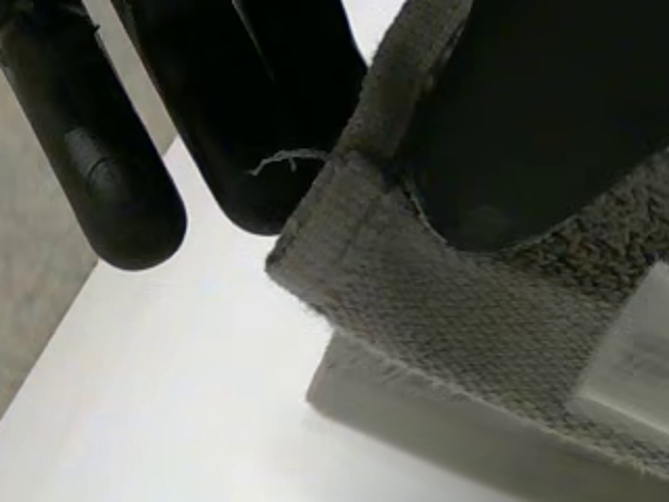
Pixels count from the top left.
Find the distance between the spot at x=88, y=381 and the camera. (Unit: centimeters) 51.3
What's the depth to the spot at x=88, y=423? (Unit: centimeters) 47.5
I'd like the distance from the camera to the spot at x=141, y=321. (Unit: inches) 19.7
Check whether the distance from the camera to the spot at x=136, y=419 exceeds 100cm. No.
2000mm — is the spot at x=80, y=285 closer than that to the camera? Yes.
